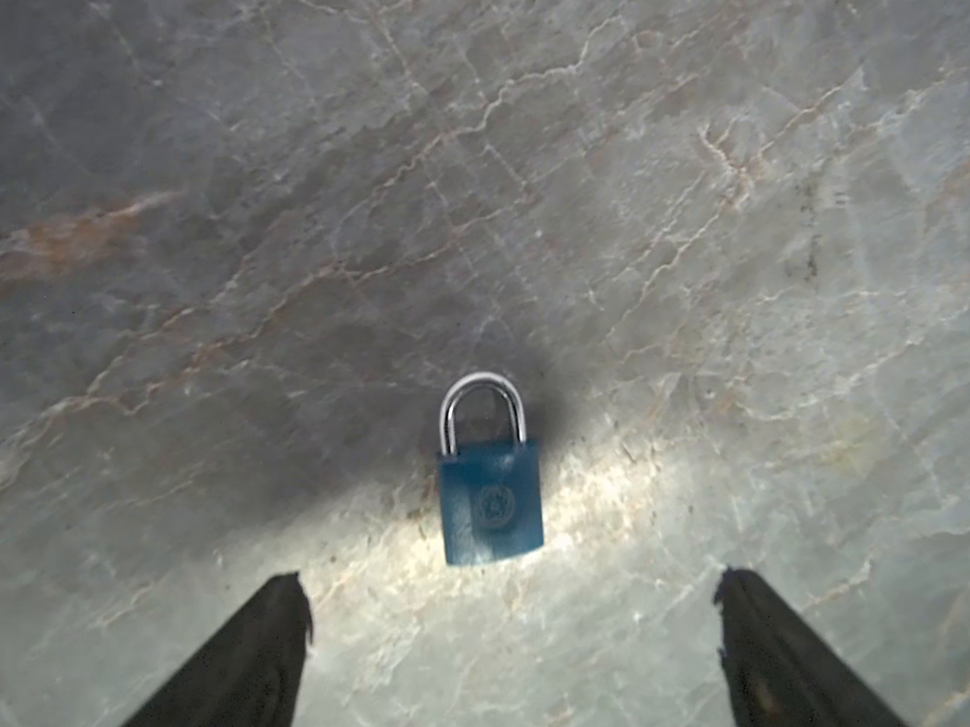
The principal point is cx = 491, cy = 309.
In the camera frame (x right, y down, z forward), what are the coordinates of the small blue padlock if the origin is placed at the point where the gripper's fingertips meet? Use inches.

(-0.1, -0.6, 1.1)

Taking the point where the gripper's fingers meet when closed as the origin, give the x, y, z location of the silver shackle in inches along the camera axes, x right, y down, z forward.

(-0.2, -1.4, 1.3)

